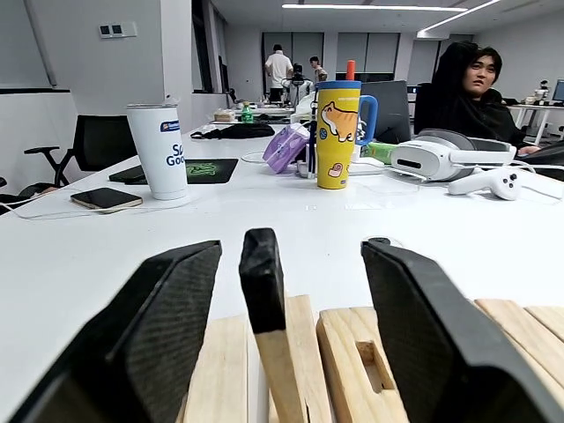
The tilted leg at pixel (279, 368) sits 3.4 in from the camera.
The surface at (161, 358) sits 2.4 in from the camera.
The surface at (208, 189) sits 22.9 in from the camera.
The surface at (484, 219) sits 17.1 in from the camera.
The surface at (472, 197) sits 20.7 in from the camera.
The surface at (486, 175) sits 20.3 in from the camera.
